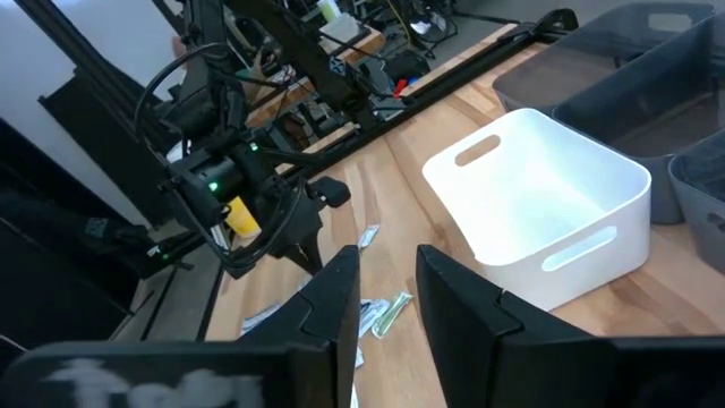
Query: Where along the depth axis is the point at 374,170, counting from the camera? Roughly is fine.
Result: around 67 cm
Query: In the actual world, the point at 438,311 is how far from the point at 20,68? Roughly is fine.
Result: around 442 cm
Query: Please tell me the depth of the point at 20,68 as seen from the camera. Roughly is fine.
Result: around 316 cm
